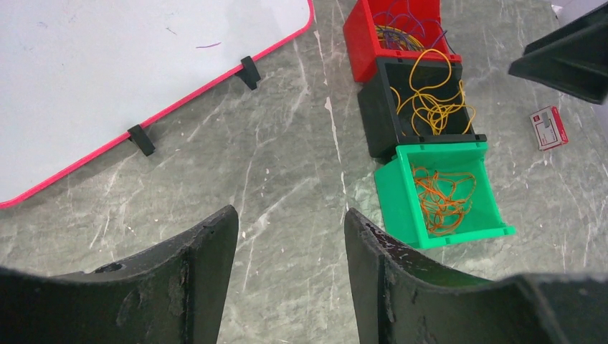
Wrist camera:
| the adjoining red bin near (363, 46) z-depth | 0.426 m. |
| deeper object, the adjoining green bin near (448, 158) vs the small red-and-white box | The small red-and-white box. |
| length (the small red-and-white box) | 0.070 m. |
